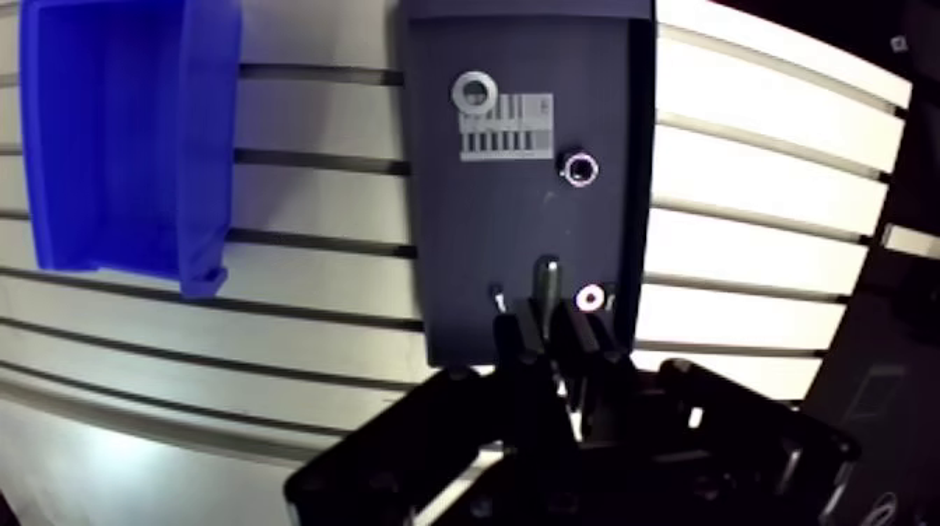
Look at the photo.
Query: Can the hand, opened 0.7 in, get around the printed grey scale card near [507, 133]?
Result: Nope.
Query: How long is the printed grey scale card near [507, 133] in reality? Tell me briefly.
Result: Estimated 2.0 in.
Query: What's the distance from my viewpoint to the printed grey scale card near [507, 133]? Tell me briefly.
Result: Maybe 11.0 in.
